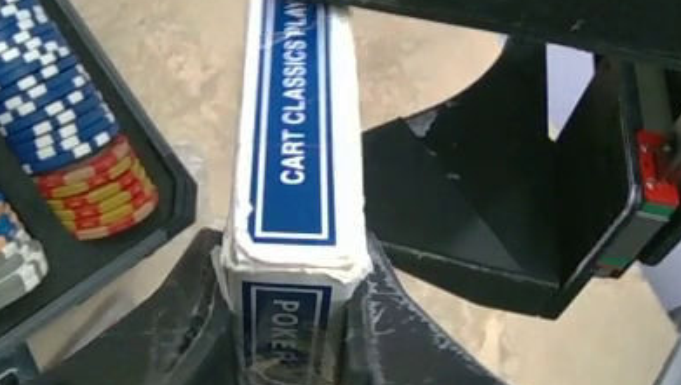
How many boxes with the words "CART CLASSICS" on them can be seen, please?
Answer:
One
need distance the surface at (40,169) to the card deck at (293,115)
Answer in a sentence.
Answer:
I'd say 17.0 cm.
Which object, the surface at (14,337) or the card deck at (293,115), has more distance to the camera? Answer in a sentence.
Answer:
It's the surface at (14,337).
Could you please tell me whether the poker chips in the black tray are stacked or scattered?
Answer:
Neatly stacked
What's the camera's distance to the surface at (509,303)? Answer in a sentence.
Answer:
Its depth is about 19.9 cm.
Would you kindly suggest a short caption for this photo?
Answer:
Playing cards and poker chips
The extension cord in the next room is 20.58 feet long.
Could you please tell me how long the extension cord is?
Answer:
20.58 feet
